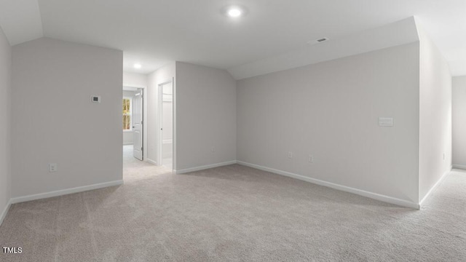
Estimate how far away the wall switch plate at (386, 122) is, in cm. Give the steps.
Edges: (378, 121), (393, 121)
Actual size ≈ 21.5 cm
Size in pixels = 393 - 378 = 15 px
Focal length ≈ 230 px
Depth = focal length * actual size / size in pixels = 230 * 21.5 / 15 = 329.7 cm
